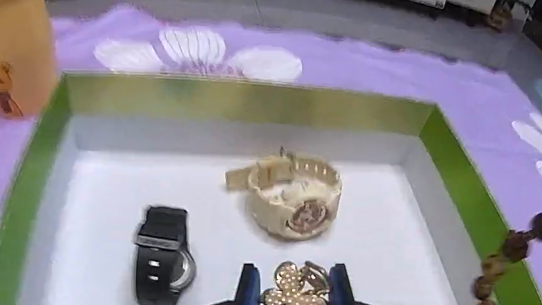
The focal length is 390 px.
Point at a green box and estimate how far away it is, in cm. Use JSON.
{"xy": [7, 216], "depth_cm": 14.6}
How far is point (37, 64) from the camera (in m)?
0.26
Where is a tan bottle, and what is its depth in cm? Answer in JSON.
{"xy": [13, 38], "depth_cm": 23.1}
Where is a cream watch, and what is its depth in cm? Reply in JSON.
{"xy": [295, 196], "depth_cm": 23.9}
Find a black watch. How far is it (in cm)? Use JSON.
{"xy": [163, 264], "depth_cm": 16.5}
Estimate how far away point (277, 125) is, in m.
0.28
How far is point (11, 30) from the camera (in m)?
0.23
